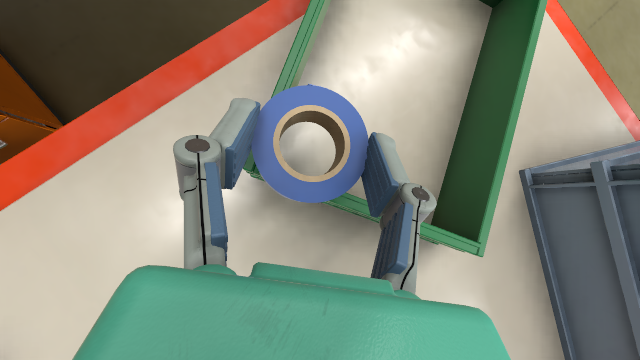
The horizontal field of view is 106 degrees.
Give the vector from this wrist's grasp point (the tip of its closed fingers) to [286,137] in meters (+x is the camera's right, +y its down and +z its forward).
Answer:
(-0.029, -0.023, 0.109)

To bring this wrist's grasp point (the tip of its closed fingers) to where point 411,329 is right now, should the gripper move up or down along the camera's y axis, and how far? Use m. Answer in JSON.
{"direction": "down", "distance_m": 0.045}

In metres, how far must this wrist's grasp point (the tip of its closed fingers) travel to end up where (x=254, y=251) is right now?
0.139

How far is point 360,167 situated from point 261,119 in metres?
0.057

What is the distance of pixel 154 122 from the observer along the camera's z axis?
0.214 m

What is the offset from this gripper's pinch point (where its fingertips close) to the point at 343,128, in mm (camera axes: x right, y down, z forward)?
(16, -10, 5)

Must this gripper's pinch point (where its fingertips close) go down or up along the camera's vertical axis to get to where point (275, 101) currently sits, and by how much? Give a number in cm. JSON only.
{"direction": "up", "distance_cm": 2.2}

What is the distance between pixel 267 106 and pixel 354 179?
5.9 centimetres

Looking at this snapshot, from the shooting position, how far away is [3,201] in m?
0.192

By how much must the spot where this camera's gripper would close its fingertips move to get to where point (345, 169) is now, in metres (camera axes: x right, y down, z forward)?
(0.017, 0.012, 0.004)

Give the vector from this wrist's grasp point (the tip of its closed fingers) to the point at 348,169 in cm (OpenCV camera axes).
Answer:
(1.9, 1.2, 0.4)

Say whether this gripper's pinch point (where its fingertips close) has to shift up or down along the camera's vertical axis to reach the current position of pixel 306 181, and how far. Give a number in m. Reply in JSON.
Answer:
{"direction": "down", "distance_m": 0.019}

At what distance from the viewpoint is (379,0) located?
0.265 metres

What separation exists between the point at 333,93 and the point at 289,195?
60 millimetres

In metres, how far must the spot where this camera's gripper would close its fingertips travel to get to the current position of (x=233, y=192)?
0.126

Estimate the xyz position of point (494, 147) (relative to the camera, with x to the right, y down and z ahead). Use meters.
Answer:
(0.153, -0.028, 0.213)

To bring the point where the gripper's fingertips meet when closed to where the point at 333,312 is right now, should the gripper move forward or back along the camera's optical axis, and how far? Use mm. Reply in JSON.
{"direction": "back", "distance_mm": 83}

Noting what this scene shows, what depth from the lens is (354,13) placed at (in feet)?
0.846

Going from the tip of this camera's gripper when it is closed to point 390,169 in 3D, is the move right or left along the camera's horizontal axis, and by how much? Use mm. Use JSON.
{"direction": "right", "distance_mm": 35}

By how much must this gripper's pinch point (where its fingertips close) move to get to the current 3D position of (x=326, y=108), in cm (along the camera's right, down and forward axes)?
(0.7, -2.0, 0.4)
